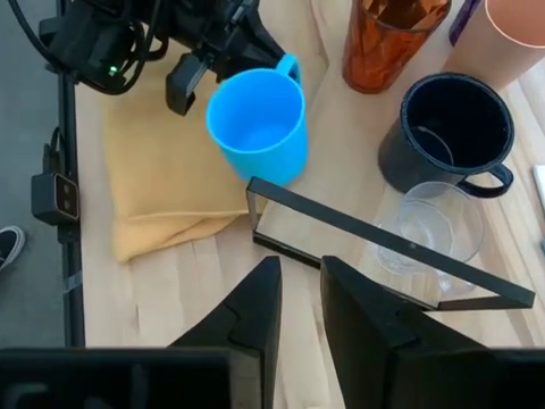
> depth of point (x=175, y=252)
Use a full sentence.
The distance between the camera and point (x=175, y=252) comes out to 41.3 centimeters.
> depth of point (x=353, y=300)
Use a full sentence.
The distance between the camera and point (x=353, y=300) comes out to 8.2 centimeters.
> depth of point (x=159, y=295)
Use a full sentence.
The distance between the camera and point (x=159, y=295) comes out to 39.9 centimeters.
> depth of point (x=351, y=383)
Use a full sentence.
The distance between the camera and point (x=351, y=383) comes out to 8.7 centimeters.
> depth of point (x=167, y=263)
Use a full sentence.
The distance between the camera and point (x=167, y=263) comes out to 41.0 centimeters.
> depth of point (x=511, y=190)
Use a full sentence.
The distance between the camera and point (x=511, y=190) comes out to 45.5 centimeters.
